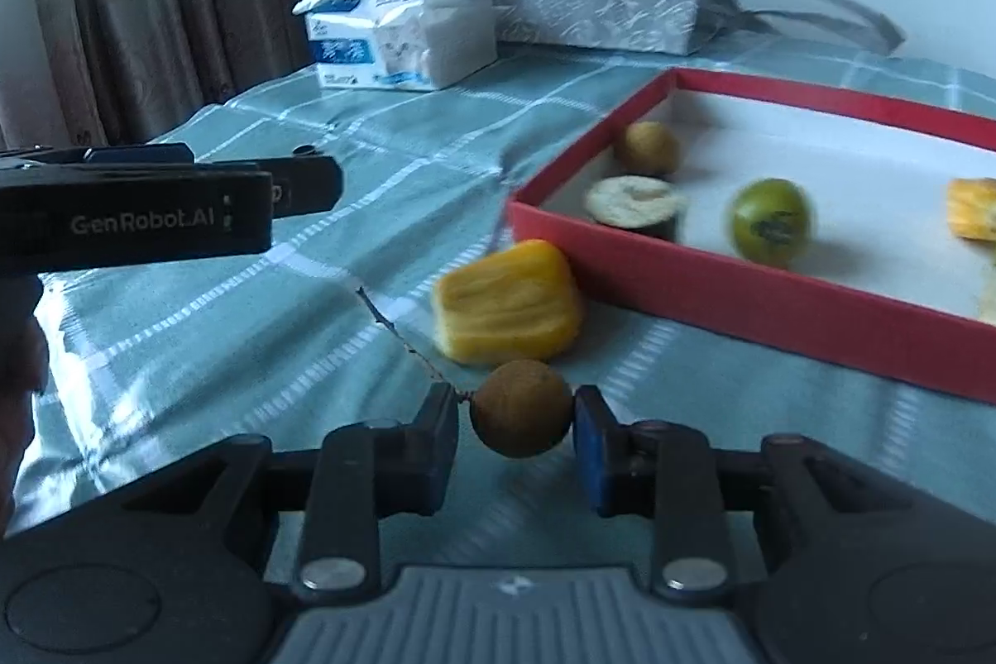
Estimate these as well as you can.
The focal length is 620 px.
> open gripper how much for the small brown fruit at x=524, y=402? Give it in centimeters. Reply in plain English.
Edge to edge, the small brown fruit at x=524, y=402 spans 2.1 centimeters.
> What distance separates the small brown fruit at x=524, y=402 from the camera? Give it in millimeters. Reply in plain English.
In camera coordinates, the small brown fruit at x=524, y=402 has a depth of 127 millimeters.
